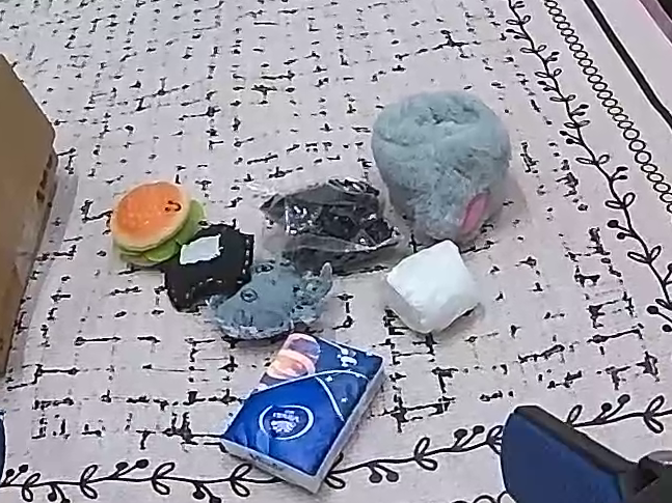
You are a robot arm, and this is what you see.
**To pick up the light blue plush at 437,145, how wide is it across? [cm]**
7 cm

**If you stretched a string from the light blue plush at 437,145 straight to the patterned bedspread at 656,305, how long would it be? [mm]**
143 mm

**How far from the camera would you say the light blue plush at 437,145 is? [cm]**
40 cm

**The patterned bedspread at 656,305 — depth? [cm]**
35 cm

